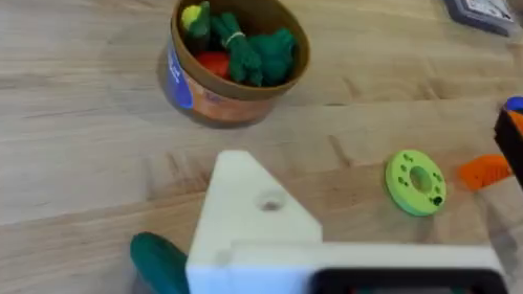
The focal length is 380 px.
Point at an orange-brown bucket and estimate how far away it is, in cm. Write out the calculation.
Location: (229, 102)
Opposite edges: (169, 46), (308, 62)
Span in the image = √((308 - 169)² + (62 - 46)²) = 140 px
Physical span ≈ 13.5 cm
Distance from the camera = focal length × physical span / span in the image = 380 × 13.5 / 140 = 36.6 cm
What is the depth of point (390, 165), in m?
0.494
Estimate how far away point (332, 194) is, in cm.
44.4
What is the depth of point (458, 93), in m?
0.671
